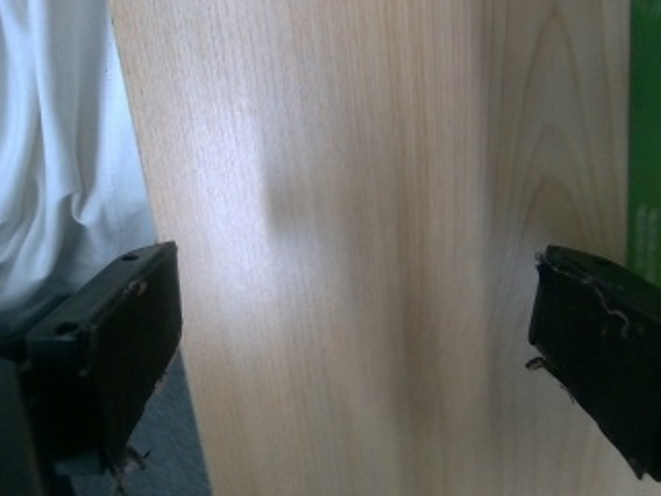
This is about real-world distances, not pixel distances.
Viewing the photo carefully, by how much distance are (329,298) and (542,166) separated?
0.256ft

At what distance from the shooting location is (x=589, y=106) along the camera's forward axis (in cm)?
13.2

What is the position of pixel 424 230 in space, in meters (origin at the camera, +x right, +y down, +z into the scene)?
(0.030, -0.006, 0.145)

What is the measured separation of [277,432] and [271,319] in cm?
4.7

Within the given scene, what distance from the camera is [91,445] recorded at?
0.214 ft

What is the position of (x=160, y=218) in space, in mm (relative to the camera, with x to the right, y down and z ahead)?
(-57, -10, 149)

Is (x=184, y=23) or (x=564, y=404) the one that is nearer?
(x=184, y=23)

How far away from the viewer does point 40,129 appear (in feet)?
0.559

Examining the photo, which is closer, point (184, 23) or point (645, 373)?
point (645, 373)

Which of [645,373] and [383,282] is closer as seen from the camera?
[645,373]

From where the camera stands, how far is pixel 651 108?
4.91 inches

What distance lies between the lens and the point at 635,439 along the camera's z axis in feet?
0.239

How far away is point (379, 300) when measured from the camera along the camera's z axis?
152 millimetres

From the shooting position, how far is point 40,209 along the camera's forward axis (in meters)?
0.189

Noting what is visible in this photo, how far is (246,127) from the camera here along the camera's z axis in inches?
5.48

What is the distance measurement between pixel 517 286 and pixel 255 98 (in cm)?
10.2

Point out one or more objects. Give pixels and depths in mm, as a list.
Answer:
- white garment (1,156): 170 mm

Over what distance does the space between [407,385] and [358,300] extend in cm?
3.6
